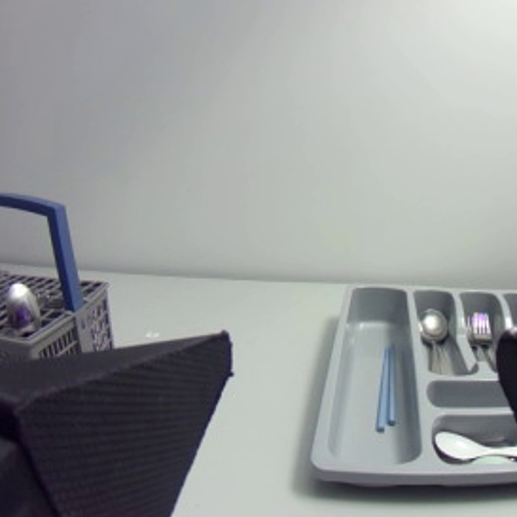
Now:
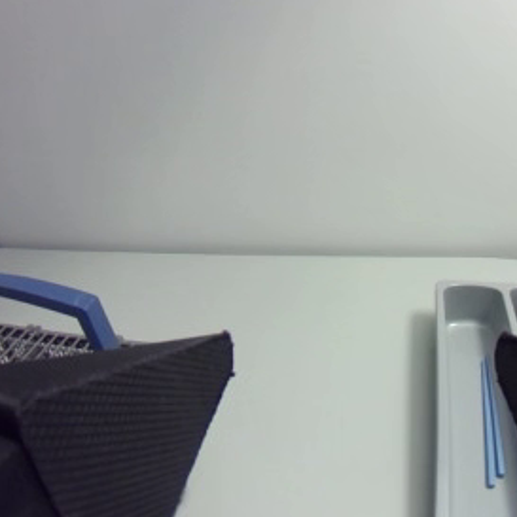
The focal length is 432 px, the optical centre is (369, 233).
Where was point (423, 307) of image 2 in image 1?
[335, 312]
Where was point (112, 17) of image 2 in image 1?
[94, 58]
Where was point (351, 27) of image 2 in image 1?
[287, 76]
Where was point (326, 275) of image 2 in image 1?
[257, 290]
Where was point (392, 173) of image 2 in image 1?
[319, 203]
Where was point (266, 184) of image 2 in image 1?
[210, 211]
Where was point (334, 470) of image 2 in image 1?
[236, 412]
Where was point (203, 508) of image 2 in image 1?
hidden
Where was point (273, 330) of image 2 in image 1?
[203, 321]
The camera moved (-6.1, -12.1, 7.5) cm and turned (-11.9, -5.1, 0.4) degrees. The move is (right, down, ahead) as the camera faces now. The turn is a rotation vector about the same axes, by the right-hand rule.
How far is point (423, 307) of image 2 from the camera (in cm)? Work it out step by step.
Same point in image 1: (335, 312)
Lens distortion: small
Corrected for the turn = (335, 312) rotated by (11.9, 5.1, -0.4) degrees = (374, 221)
Parallax in y = 221 − 307 = -86 px
Pixels from centre = 221 − 233 = -12 px
Depth = (focal length × move down − pixels from centre × move ahead) / parallax = (432 × (-12.1) − (-12) × 7.5) / (-86) = (-5227.2 − (-90)) / (-86) = -5137.2 / (-86) = 59.7 cm
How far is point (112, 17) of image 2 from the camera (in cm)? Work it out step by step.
Same point in image 1: (94, 58)
Lens distortion: too large to triangulate
Depth by eye ≈ 56.3 cm
